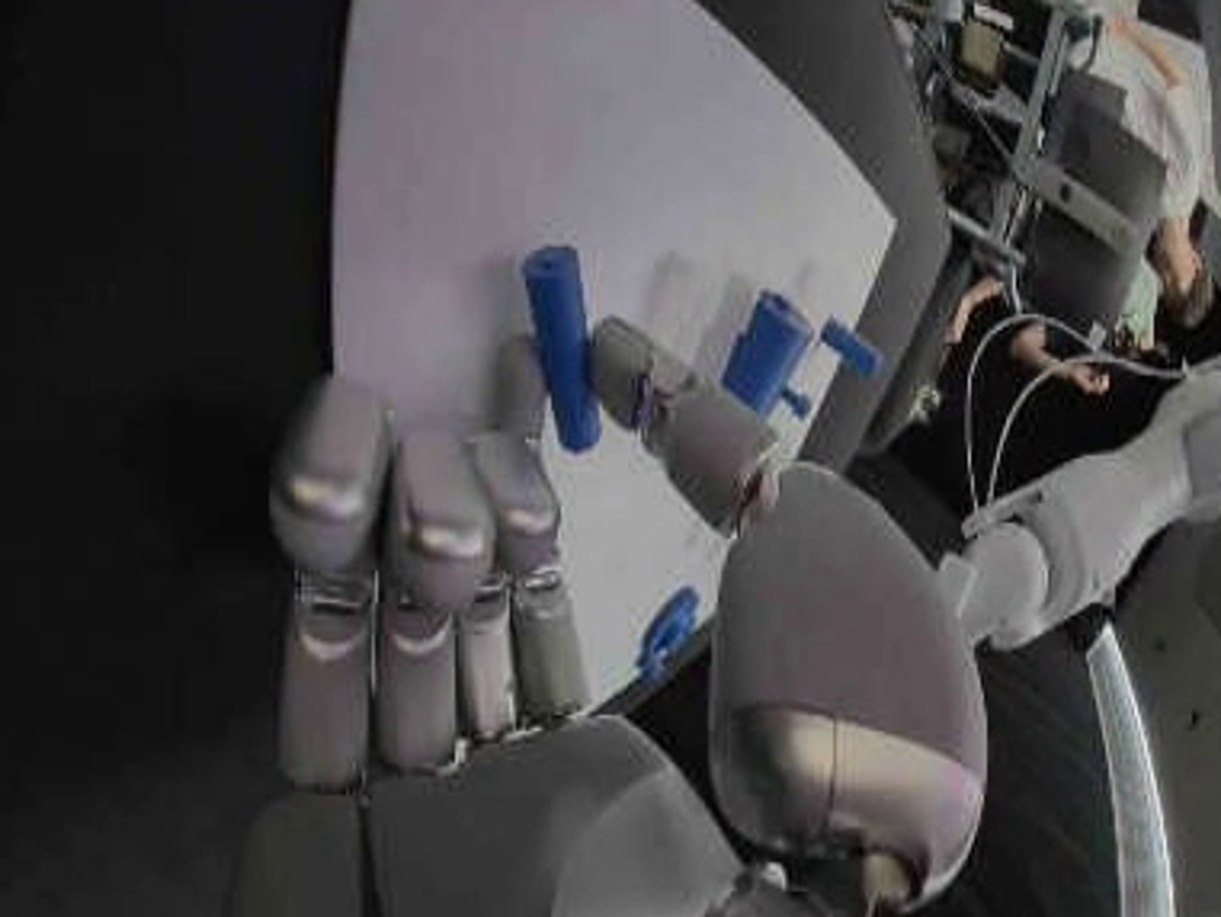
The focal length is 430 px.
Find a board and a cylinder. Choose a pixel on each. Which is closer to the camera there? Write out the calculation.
Board: pixel (511, 62), depth ≈ 7.9 cm
Cylinder: pixel (565, 344), depth ≈ 11.3 cm
Comparison: 7.9 < 11.3
Closer to the camera: board
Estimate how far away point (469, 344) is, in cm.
11.2
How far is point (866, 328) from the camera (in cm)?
36.3
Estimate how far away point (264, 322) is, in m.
0.08
